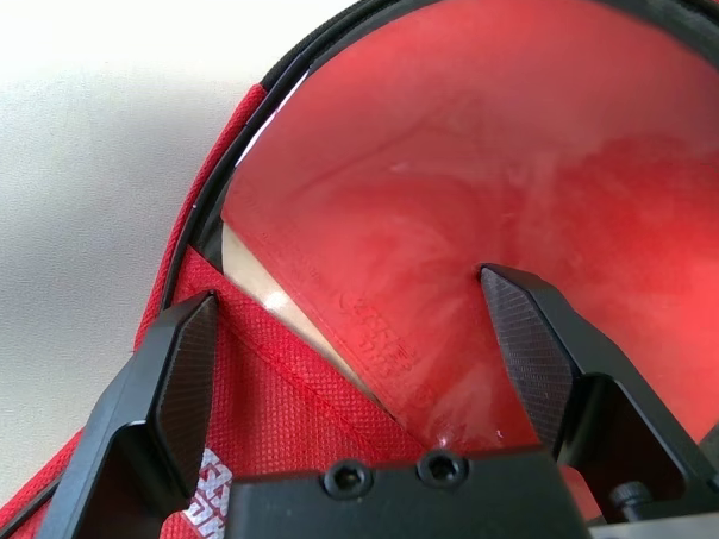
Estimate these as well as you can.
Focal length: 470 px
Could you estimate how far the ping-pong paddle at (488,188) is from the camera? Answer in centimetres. About 13.1 cm
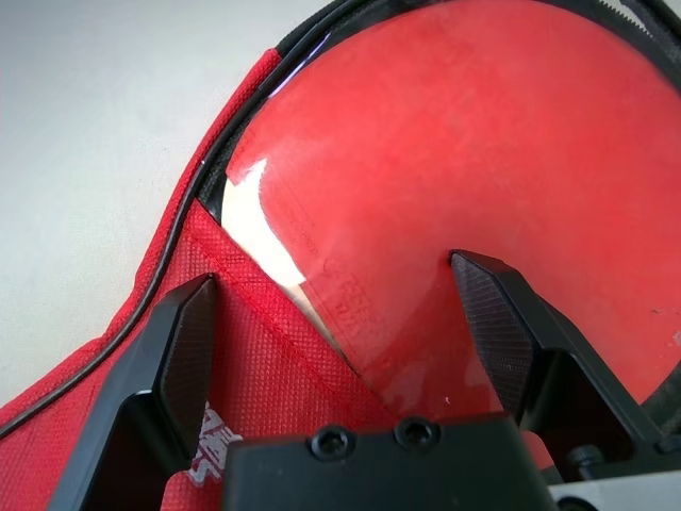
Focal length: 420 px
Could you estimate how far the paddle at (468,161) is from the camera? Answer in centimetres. About 13.0 cm
